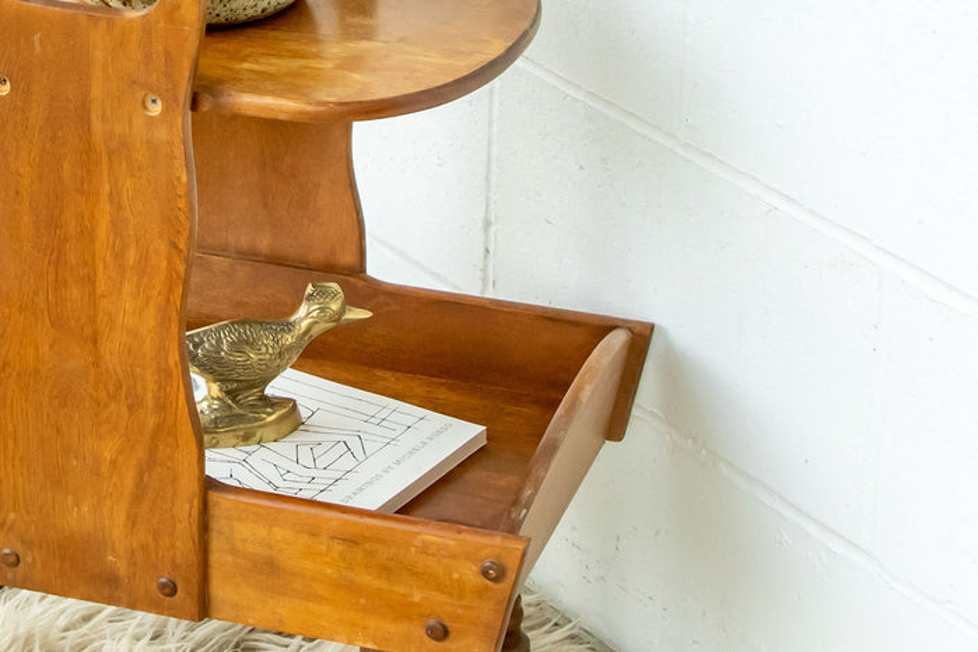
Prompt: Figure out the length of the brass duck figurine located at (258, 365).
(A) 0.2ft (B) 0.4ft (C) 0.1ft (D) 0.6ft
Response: (B)

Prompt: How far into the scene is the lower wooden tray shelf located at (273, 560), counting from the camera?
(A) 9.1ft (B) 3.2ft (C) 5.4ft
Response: (C)

